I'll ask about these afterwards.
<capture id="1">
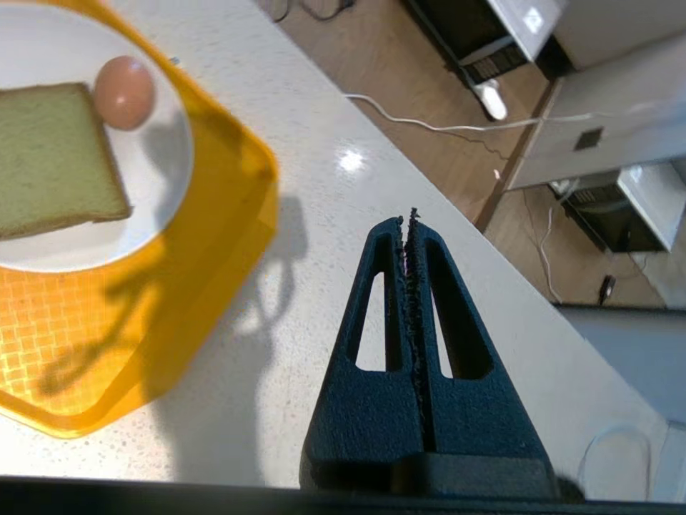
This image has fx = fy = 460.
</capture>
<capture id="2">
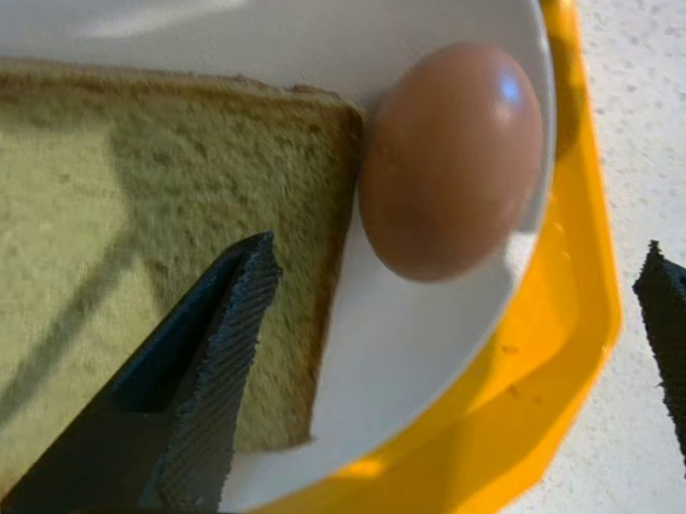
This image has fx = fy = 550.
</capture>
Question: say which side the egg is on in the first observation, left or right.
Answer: Left.

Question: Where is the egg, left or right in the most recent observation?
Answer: Right.

